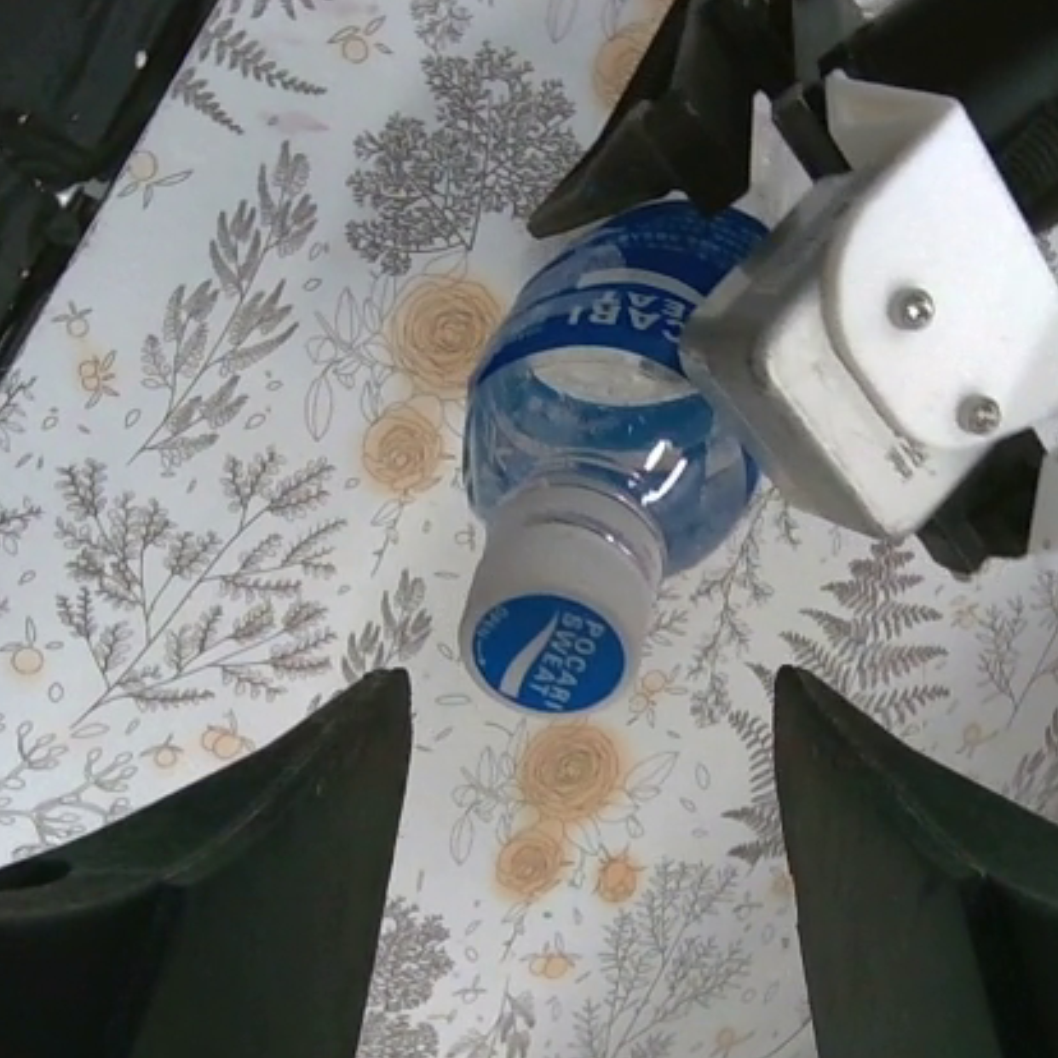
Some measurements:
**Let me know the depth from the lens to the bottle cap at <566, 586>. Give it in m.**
0.152m

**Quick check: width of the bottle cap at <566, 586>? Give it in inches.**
1.1in

